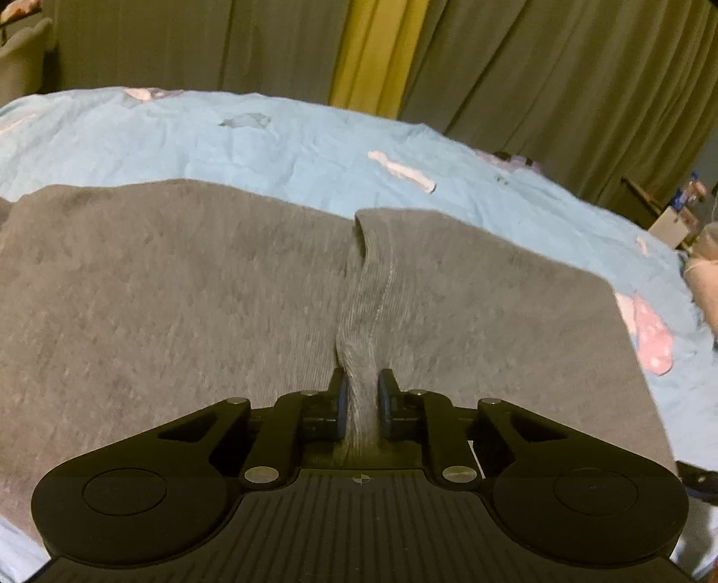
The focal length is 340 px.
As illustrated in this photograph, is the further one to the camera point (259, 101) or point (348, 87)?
point (348, 87)

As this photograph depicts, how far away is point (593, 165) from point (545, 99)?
35.3cm

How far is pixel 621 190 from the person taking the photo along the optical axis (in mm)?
1054

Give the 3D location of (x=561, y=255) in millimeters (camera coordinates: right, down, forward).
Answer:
(257, -55, 374)

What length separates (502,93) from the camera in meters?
0.987

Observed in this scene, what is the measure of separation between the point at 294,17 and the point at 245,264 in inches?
44.03

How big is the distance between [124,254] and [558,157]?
1434 millimetres

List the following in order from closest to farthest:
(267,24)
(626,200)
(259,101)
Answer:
(259,101), (267,24), (626,200)

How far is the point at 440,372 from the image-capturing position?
176 millimetres

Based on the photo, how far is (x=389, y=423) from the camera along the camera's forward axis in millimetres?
101

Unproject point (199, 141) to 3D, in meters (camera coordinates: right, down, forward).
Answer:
(-0.179, -0.175, 0.316)

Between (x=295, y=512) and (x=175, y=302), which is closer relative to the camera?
(x=295, y=512)

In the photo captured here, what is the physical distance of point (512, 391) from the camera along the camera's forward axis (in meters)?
0.181

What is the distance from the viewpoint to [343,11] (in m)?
0.796

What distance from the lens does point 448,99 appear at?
1.033m

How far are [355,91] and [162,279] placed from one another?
1.083 metres

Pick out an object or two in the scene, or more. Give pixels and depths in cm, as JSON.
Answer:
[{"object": "grey pants", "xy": [180, 305], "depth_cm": 16.4}, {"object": "blue bedsheet", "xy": [314, 148], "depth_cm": 35.7}, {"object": "yellow strip", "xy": [373, 58], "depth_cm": 90.2}]

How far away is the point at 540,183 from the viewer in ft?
1.765
